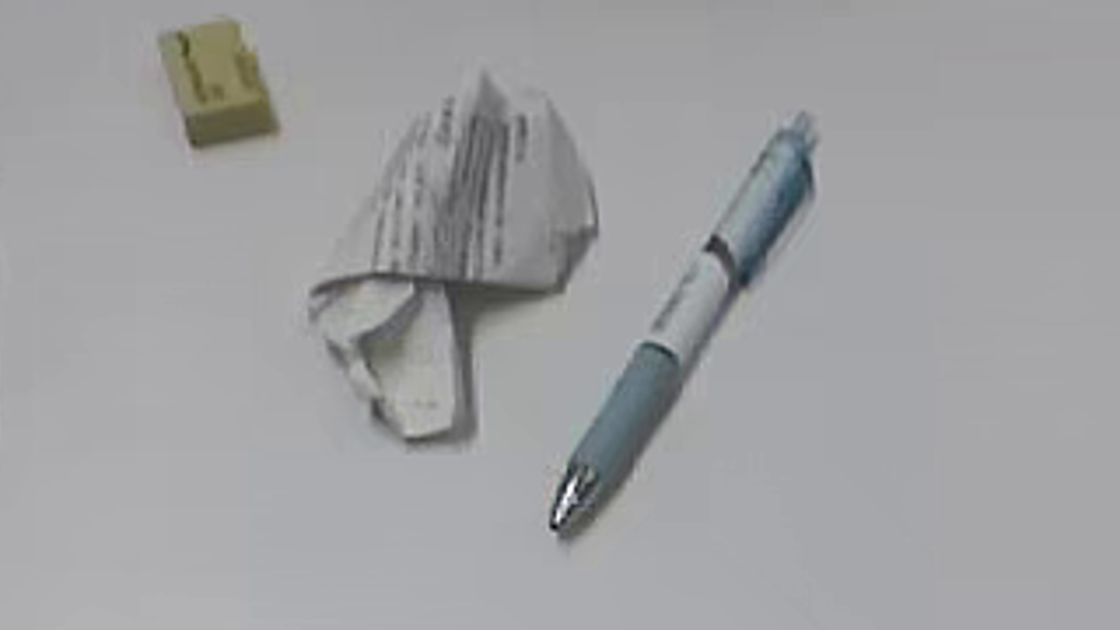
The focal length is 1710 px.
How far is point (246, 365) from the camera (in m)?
0.410
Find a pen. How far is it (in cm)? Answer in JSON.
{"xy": [775, 194], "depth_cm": 43.8}
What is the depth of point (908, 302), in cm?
43.2
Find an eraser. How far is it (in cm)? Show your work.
Pixel: (215, 82)
Edges: (177, 95), (261, 71)
Size in the image = √((261 − 177)² + (95 − 71)²) = 87 px
Physical size ≈ 2.2 cm
Depth = focal length × physical size / size in the image = 1710 × 2.2 / 87 = 43.2 cm
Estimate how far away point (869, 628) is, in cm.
38.3
